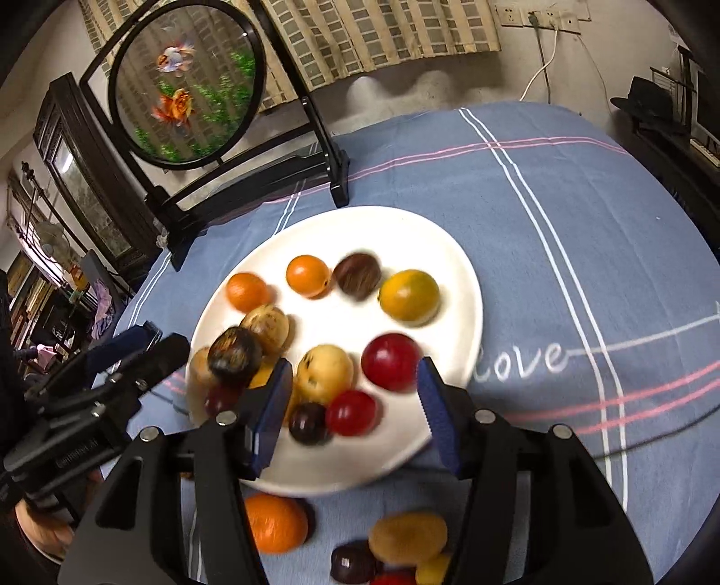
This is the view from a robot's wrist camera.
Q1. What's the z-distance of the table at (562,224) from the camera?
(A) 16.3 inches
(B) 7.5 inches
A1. B

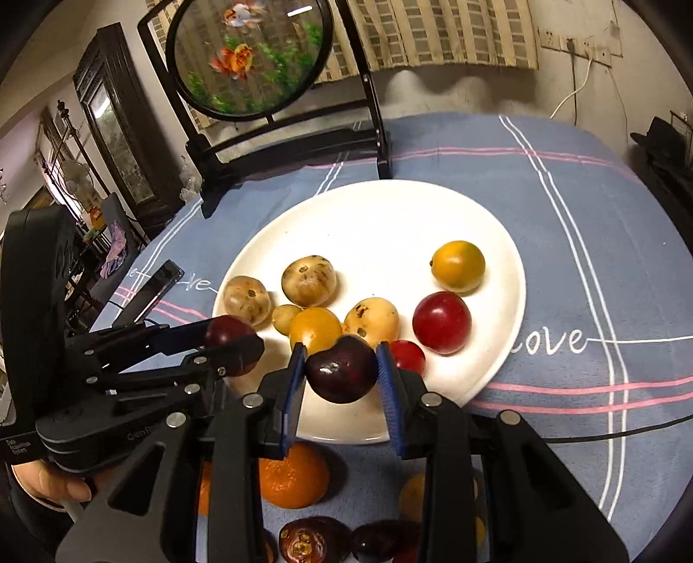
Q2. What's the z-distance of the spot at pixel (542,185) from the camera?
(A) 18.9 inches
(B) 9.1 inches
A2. B

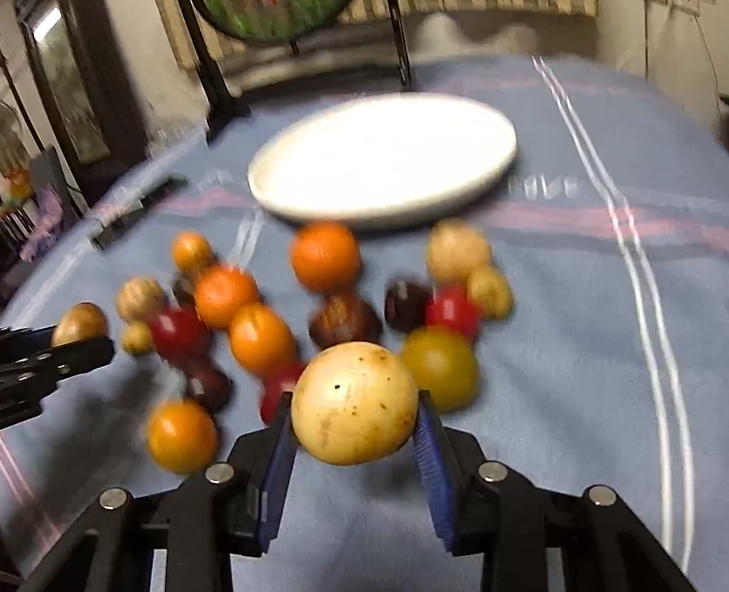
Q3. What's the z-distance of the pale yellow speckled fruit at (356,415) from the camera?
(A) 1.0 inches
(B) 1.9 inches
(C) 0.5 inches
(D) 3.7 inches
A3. D

